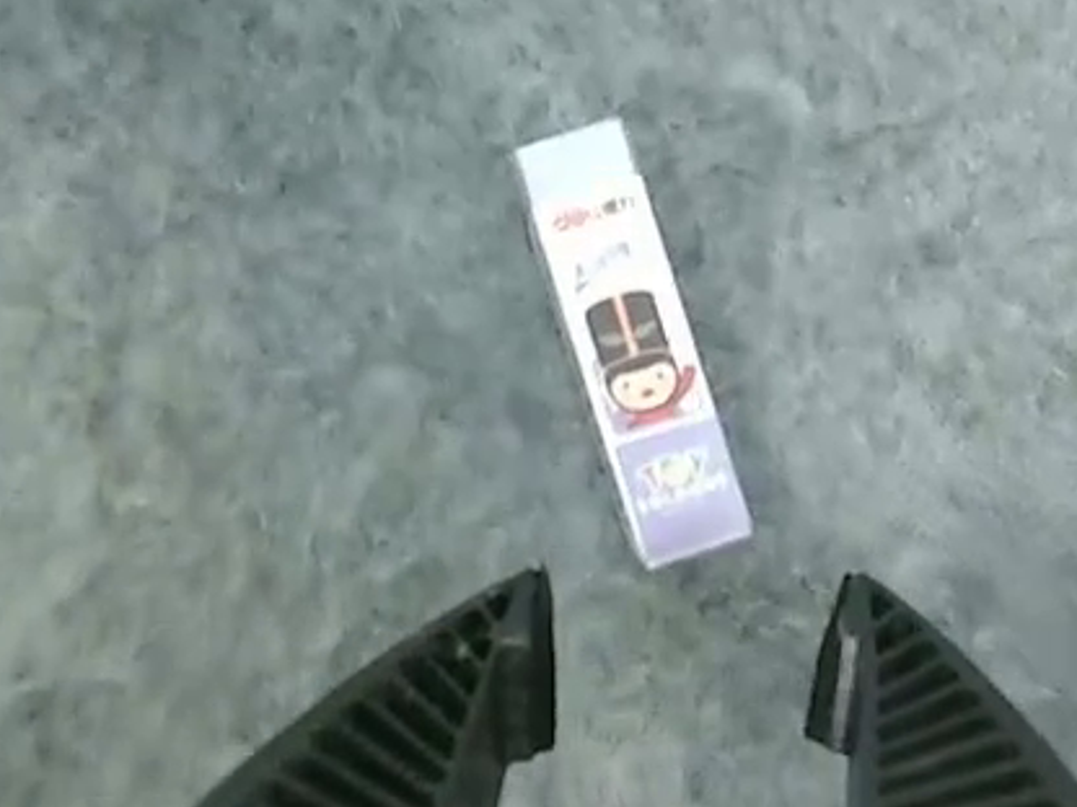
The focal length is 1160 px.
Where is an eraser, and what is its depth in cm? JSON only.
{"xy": [594, 231], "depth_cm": 16.8}
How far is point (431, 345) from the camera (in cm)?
17.7
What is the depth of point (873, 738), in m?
0.107
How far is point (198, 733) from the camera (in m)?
0.169
